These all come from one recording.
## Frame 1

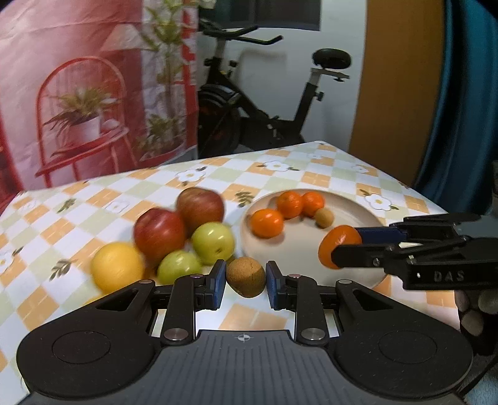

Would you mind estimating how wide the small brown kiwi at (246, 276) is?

2.9cm

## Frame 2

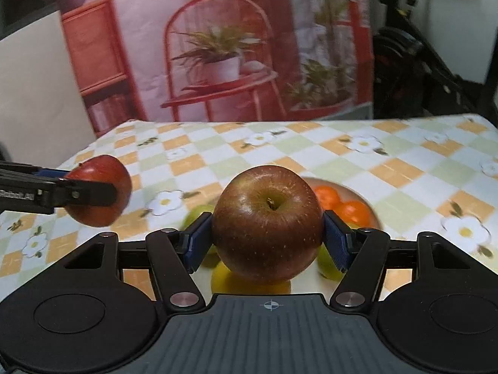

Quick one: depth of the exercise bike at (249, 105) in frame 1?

It's about 124.2cm away.

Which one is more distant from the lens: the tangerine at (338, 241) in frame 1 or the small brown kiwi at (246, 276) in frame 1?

The tangerine is further away.

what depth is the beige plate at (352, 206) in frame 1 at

The depth is 32.7cm.

